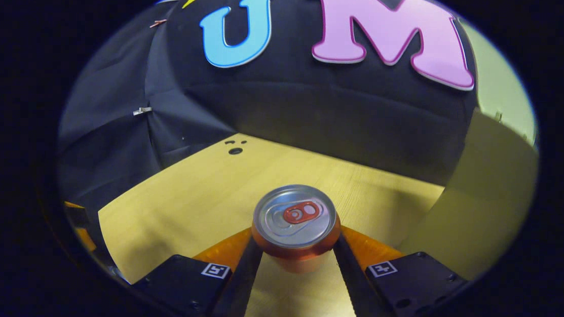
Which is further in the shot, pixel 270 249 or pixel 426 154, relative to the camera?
pixel 426 154

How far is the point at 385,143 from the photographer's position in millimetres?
353

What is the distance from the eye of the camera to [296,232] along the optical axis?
97 millimetres

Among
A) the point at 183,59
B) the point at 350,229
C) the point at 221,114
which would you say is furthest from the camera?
the point at 221,114

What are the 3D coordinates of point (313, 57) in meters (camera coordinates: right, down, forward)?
(0.065, -0.255, 0.291)

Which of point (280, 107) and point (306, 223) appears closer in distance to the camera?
point (306, 223)

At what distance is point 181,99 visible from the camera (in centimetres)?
56.6

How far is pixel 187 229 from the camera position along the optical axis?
0.280 meters

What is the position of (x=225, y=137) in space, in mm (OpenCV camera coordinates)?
(-275, -111, 745)

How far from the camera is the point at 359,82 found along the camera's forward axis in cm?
28.0

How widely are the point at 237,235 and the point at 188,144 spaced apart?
31.27 inches

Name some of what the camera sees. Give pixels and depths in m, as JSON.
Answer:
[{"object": "wooden table", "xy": [184, 200], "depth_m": 0.358}, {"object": "orange pop can", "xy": [296, 225], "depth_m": 0.101}]

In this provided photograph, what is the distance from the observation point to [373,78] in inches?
9.97

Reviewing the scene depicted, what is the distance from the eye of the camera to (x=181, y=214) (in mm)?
313

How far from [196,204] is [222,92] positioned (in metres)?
0.418

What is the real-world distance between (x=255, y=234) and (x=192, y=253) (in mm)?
249

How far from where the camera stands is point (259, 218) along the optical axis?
0.352 feet

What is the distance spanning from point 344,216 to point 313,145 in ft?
0.928
